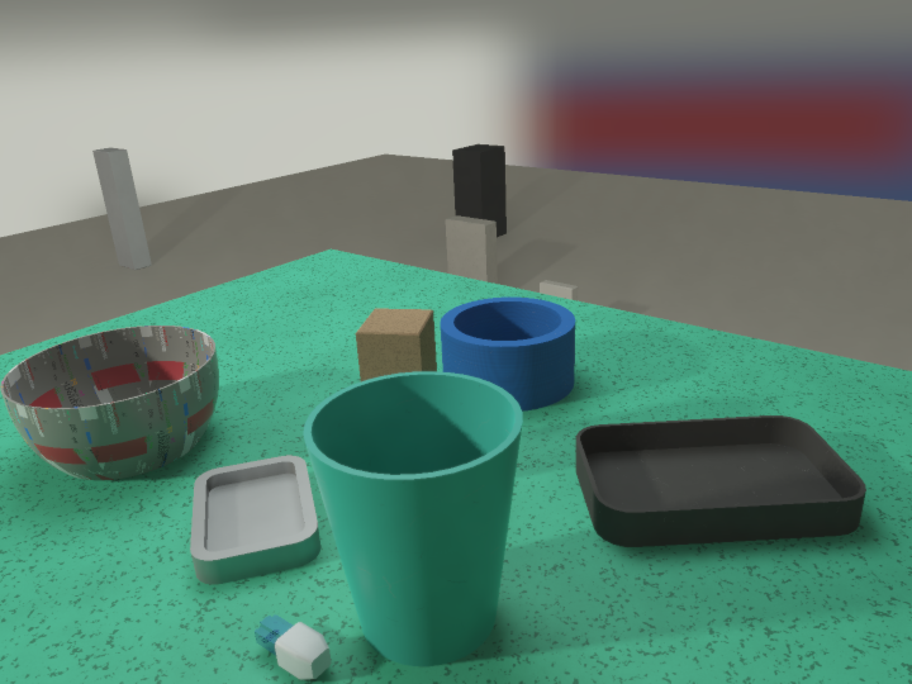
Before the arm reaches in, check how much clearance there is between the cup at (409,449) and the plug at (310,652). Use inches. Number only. 0.7
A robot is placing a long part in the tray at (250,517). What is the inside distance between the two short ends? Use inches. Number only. 2.8
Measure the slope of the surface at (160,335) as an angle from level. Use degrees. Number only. 89
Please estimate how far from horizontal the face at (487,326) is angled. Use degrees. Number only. 90
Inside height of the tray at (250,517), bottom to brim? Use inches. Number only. 0.3
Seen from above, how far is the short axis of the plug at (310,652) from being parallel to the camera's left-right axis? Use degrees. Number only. 52
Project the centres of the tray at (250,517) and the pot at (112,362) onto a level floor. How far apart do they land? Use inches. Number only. 5.5
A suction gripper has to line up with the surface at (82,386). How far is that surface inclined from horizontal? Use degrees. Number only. 72
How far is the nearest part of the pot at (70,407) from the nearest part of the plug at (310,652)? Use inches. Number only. 6.2
